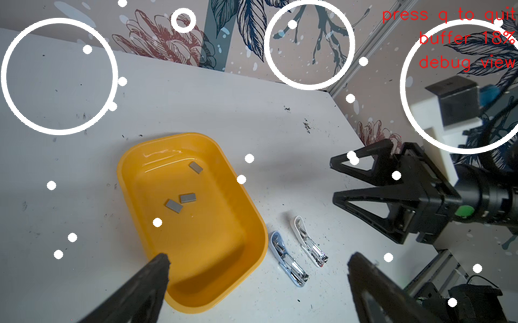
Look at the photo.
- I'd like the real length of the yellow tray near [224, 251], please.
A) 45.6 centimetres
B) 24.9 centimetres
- B
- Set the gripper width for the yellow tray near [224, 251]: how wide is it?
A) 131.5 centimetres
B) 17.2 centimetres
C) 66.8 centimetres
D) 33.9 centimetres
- B
